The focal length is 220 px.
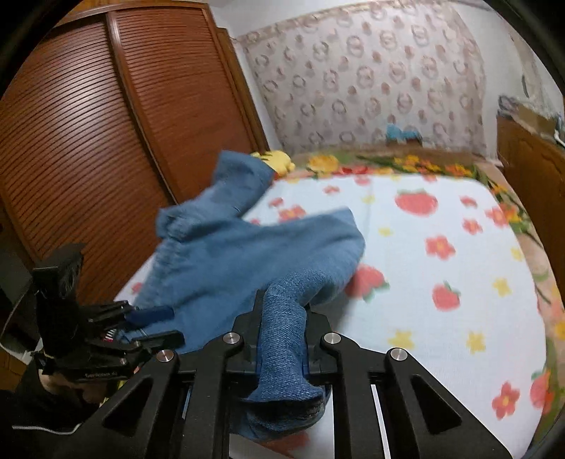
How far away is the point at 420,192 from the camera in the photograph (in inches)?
11.48

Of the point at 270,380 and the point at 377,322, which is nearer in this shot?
the point at 270,380

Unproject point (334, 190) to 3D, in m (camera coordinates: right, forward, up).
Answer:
(0.103, 0.378, 0.099)

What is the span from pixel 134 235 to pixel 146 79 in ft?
2.056

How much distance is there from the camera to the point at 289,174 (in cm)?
110.6

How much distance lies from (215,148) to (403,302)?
3.390 ft

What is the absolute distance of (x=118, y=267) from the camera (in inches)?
24.16

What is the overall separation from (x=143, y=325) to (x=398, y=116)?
195.5 centimetres

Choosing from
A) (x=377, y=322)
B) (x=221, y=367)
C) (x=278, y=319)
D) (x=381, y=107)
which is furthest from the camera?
(x=381, y=107)

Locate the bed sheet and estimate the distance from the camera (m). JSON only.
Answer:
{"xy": [441, 268], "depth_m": 0.182}

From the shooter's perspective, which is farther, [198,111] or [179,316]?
[198,111]

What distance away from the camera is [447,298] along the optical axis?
0.156 metres

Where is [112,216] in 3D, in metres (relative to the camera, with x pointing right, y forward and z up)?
(-0.550, 0.582, 0.095)

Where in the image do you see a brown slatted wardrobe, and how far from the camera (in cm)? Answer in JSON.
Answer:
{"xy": [106, 141], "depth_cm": 51.4}

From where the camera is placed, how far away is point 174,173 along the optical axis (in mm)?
788

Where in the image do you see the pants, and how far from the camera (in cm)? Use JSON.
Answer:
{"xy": [283, 339], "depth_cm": 8.2}

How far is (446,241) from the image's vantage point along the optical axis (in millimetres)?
205

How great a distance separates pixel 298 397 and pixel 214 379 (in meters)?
0.029

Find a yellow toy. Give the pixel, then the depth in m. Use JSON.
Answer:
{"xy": [275, 159], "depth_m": 1.082}

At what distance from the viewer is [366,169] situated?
3.148 feet

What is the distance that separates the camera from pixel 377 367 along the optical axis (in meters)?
0.066
